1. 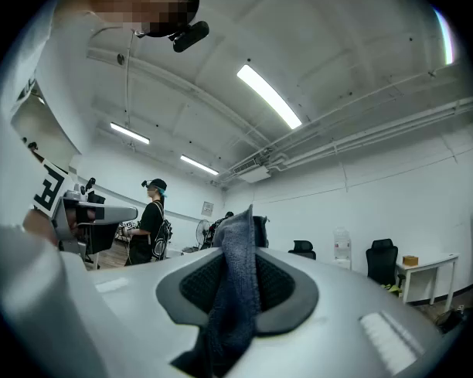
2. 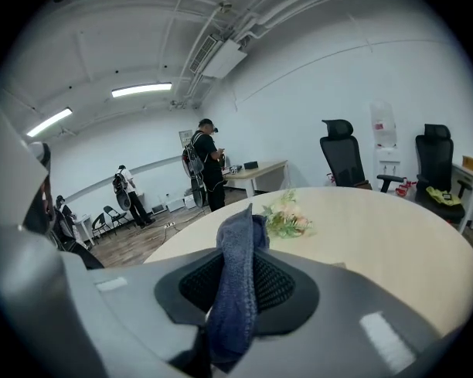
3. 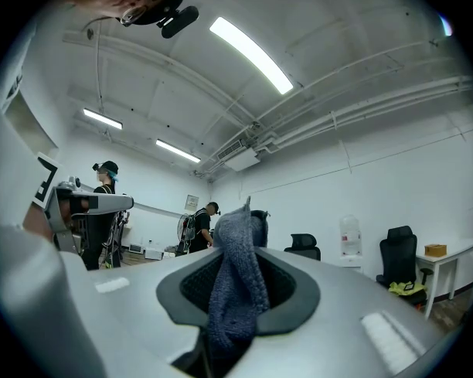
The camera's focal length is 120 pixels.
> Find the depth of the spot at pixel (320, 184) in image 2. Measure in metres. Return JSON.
{"value_m": 1.62}
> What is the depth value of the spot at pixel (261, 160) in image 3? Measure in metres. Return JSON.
{"value_m": 3.12}
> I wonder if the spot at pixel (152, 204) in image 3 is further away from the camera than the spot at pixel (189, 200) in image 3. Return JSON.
{"value": false}
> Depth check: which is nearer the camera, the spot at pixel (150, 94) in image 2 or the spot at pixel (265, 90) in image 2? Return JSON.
{"value": "spot at pixel (265, 90) in image 2"}
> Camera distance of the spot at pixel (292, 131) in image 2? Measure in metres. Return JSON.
{"value_m": 1.69}
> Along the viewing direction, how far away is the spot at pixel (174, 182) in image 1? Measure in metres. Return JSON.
{"value_m": 4.08}
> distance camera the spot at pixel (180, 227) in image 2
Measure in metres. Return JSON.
{"value_m": 2.08}
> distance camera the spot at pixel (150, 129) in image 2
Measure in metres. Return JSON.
{"value_m": 2.79}
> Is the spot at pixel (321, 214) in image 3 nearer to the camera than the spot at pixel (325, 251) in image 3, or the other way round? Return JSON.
{"value": "spot at pixel (325, 251) in image 3"}
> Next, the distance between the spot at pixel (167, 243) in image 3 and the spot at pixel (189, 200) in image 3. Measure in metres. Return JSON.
{"value_m": 1.69}
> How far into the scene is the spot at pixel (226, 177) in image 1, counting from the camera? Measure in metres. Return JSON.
{"value_m": 4.51}
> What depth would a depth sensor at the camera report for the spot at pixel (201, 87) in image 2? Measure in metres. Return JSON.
{"value_m": 2.67}
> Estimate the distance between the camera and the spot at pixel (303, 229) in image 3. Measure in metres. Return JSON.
{"value_m": 1.78}
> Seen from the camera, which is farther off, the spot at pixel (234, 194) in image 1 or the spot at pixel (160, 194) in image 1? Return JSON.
{"value": "spot at pixel (234, 194) in image 1"}
